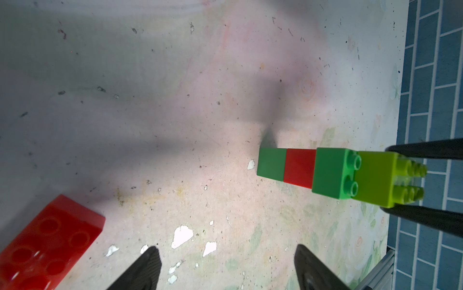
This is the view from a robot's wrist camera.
**Question:** Reading the objects left to right like words in a sentence, does the lime brick at x=373, y=179 come after or before the red oblong brick at x=50, y=238?
[A] after [B] before
**Answer:** [A]

**Question:** After trading the spots of the lime brick at x=373, y=179 and the red oblong brick at x=50, y=238, which way would the lime brick at x=373, y=179 have moved in the picture, left or right?
[A] left [B] right
**Answer:** [A]

